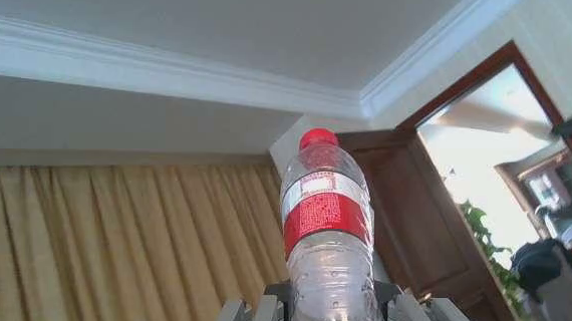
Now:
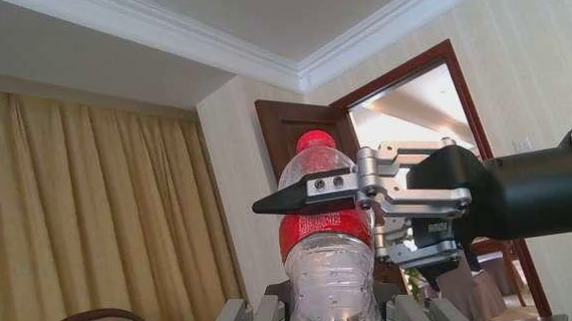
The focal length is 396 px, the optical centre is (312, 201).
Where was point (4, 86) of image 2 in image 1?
[108, 159]
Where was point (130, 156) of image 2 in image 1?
[216, 205]
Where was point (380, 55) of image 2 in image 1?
[442, 70]
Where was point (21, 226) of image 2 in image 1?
[133, 281]
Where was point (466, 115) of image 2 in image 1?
[545, 114]
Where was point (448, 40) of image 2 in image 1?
[511, 41]
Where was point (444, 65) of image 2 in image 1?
[511, 67]
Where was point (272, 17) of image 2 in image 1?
[330, 54]
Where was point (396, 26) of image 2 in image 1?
[454, 38]
